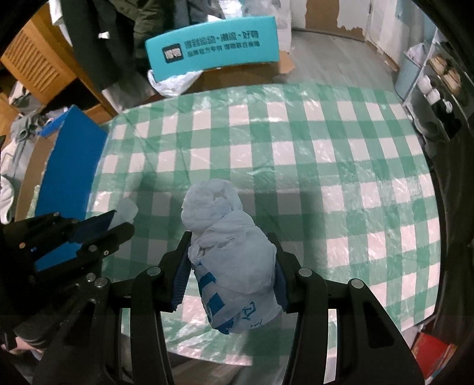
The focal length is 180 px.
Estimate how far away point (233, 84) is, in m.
0.478
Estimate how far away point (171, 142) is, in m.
0.277
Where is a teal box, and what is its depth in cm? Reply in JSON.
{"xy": [240, 40], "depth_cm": 33.9}
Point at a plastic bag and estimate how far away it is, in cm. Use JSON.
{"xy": [231, 256], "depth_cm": 8.3}
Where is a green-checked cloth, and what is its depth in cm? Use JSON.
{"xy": [326, 167], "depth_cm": 22.3}
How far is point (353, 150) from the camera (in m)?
0.218
